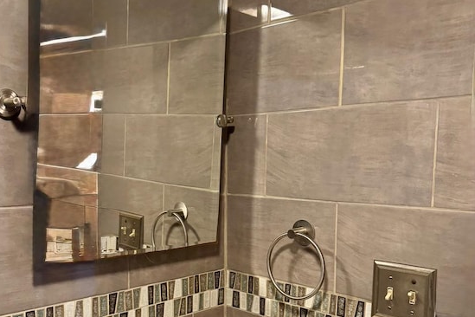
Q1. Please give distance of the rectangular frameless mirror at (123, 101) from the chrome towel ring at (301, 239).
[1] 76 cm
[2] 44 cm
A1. 2

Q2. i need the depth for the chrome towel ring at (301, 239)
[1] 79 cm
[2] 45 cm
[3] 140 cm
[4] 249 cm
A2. 3

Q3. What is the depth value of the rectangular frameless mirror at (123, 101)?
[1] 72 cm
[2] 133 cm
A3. 2

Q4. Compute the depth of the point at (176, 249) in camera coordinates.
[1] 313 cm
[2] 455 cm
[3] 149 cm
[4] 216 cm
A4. 3

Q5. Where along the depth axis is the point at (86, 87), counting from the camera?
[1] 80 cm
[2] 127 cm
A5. 2

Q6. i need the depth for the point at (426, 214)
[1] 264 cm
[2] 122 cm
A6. 2

